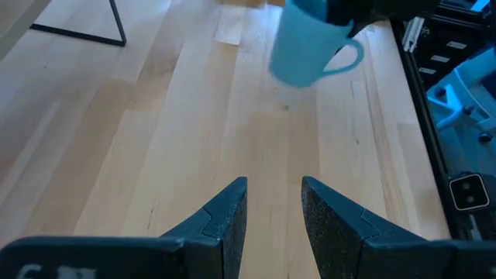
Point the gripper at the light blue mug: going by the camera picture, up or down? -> up
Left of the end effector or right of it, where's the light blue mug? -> right
